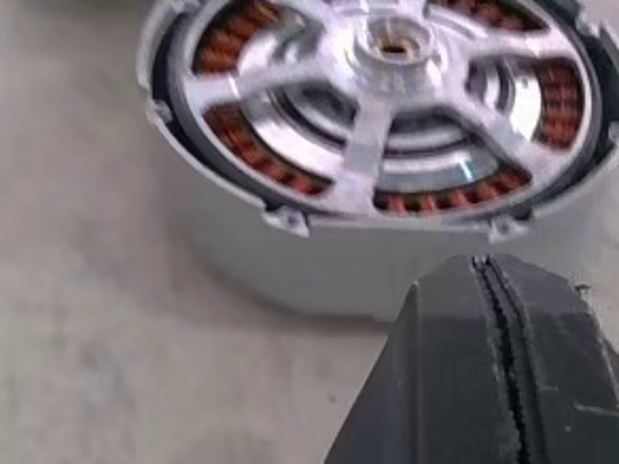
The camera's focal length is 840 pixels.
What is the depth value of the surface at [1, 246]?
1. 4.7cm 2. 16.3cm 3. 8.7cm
2.
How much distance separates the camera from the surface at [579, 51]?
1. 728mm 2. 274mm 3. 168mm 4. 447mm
3.
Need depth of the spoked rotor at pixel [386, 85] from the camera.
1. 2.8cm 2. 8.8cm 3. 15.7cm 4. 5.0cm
3.
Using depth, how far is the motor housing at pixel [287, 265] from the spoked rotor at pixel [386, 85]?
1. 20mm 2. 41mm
2.
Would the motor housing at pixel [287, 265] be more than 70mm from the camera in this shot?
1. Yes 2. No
1.
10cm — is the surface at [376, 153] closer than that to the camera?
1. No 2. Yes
1.
